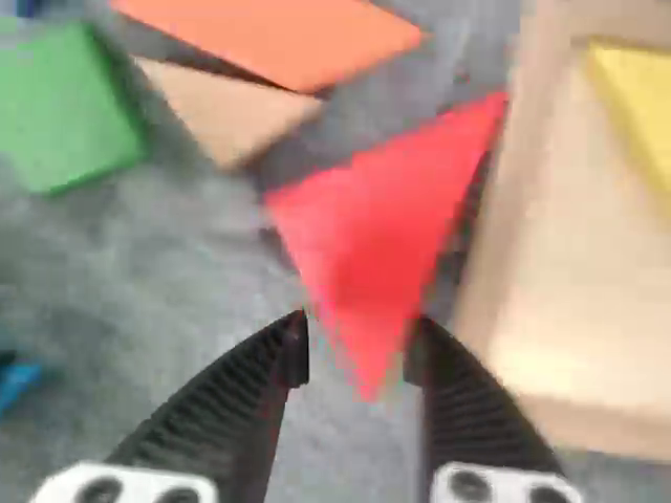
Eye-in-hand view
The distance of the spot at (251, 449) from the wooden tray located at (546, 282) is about 10 centimetres.
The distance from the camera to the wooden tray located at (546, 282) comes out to 14 centimetres.
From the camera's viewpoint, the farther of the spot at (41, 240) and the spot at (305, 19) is the spot at (41, 240).
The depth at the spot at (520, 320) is 14 centimetres.
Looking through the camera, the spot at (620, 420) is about 15 centimetres away.
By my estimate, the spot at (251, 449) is 8 centimetres from the camera.
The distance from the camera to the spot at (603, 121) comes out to 12 centimetres.
